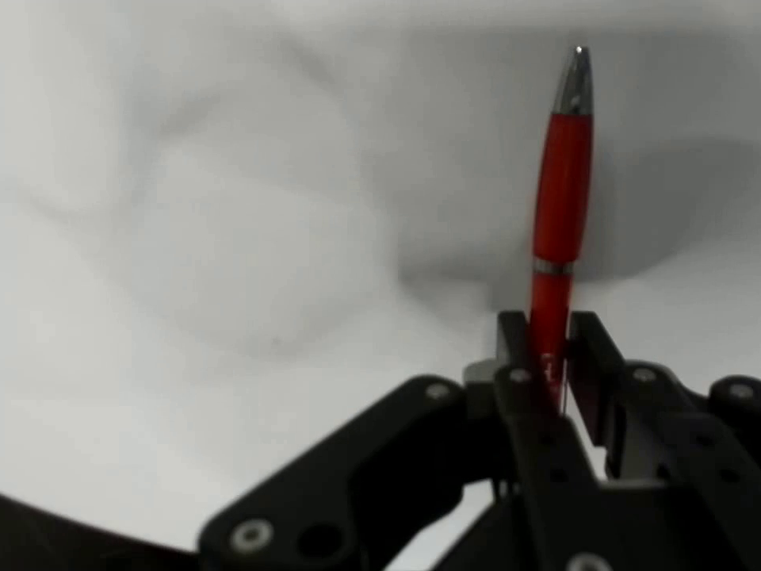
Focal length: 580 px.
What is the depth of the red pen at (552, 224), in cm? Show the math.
Real size ≈ 1.4 cm
Edge pixels: (534, 222), (583, 228)
Size in the image = sqrt((583 - 534)^2 + (228 - 222)^2) = 49 px
Distance from the camera = focal length * real size / size in the image = 580 * 1.4 / 49 = 16.6 cm
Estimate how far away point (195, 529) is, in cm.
23.7
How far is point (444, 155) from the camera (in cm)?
17.6
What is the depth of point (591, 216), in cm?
18.3
